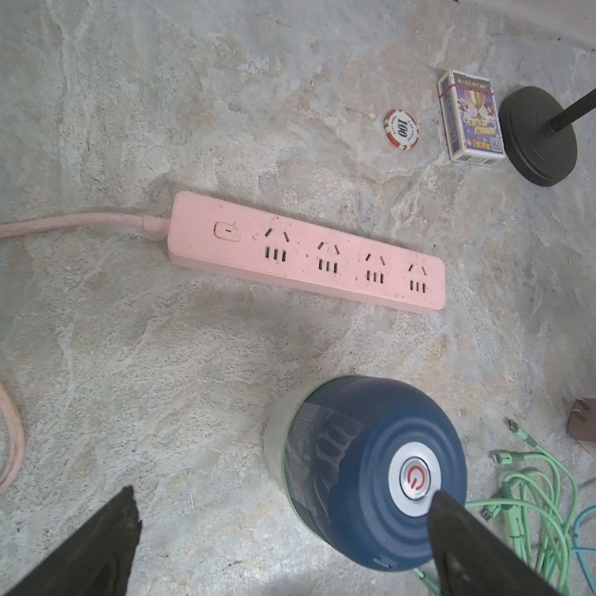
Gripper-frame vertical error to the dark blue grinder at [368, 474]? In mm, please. down by 31
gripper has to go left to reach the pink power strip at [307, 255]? No
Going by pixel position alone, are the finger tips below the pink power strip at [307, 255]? Yes
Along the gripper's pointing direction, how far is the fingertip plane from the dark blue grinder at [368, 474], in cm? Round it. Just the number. 3
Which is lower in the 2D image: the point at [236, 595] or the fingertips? The point at [236, 595]
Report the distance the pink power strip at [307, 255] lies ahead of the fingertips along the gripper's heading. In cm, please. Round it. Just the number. 17
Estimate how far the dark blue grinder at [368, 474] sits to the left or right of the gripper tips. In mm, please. right by 35
